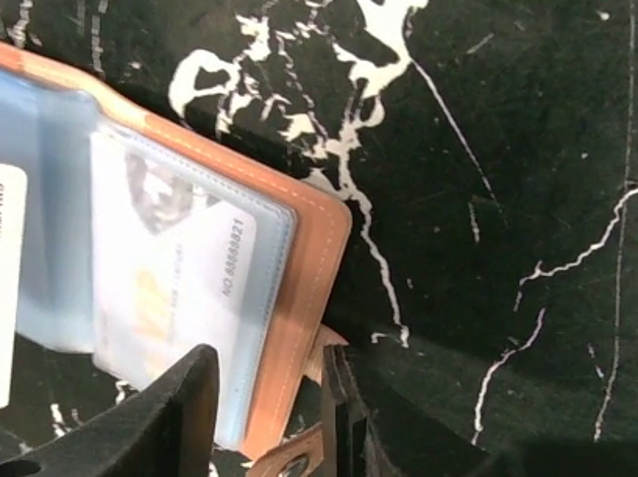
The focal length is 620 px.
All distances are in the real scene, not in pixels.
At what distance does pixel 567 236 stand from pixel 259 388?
0.094 metres

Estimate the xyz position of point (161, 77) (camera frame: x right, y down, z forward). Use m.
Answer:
(-0.039, -0.040, 0.155)

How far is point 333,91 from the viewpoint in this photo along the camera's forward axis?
0.138 meters

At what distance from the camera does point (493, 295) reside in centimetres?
14.5

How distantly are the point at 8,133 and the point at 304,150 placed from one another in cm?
8.6

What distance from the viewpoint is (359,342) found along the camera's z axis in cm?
16.9

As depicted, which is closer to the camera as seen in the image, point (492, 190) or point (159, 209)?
point (492, 190)

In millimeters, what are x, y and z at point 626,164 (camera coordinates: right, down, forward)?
(59, -14, 120)

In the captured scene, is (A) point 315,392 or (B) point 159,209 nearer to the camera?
(B) point 159,209

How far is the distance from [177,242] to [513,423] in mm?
101

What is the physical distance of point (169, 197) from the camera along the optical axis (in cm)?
15.8

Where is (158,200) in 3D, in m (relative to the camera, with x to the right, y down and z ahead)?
(-0.042, -0.010, 0.160)

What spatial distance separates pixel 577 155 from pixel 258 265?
77 mm

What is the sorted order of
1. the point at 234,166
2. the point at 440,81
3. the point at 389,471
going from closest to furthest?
the point at 389,471 < the point at 440,81 < the point at 234,166

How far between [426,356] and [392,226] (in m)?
0.038

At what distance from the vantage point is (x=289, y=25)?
5.34 inches

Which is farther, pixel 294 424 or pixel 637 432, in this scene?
pixel 294 424

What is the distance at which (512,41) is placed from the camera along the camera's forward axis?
11.9 centimetres

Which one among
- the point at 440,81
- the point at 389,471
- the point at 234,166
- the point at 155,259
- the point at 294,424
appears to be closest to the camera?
the point at 389,471

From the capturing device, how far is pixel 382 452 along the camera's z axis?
7.7 centimetres

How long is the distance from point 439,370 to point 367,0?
0.092m

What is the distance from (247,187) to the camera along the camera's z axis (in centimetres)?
14.8

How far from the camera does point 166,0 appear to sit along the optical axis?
0.145 m
